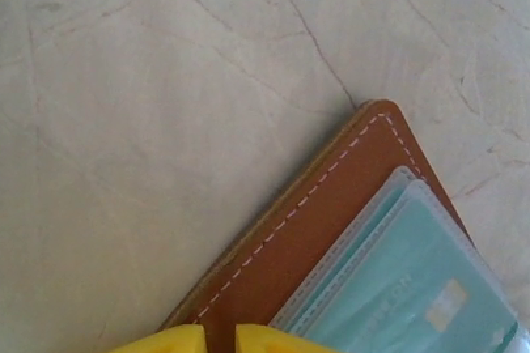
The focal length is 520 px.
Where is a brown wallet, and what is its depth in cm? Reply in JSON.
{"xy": [245, 286], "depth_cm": 9.1}
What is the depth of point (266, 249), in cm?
9.1
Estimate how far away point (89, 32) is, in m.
0.072
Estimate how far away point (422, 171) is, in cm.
10.5
